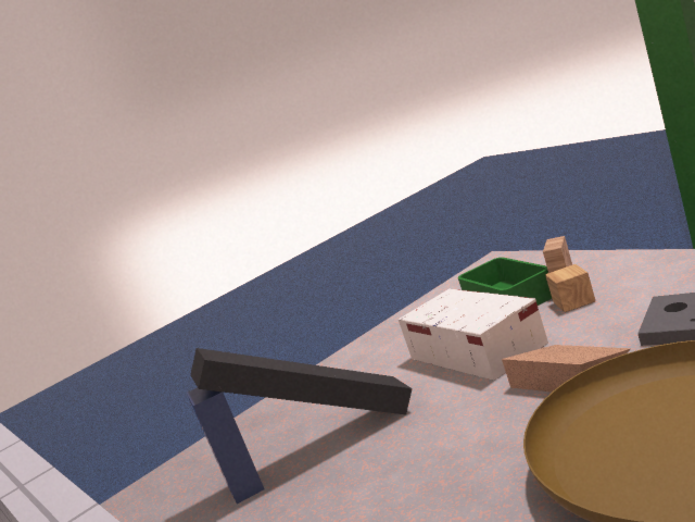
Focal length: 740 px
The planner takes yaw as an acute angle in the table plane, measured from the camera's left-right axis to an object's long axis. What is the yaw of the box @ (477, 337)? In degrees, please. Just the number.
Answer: 56
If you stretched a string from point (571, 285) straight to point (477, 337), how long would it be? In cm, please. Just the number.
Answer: 17.3
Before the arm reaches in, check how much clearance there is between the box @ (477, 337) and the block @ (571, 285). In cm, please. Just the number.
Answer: 6.9
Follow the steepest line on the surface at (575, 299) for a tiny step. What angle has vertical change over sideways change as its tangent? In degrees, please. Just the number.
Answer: 90
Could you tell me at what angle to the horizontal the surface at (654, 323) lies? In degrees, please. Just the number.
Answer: 0
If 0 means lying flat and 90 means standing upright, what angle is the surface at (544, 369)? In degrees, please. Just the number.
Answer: 90
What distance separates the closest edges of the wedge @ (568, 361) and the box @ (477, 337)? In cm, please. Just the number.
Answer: 1.0
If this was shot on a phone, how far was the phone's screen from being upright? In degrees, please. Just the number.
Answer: 14
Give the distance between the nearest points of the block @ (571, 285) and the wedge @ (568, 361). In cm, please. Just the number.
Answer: 8.3
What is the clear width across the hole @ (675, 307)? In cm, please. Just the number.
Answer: 2.3
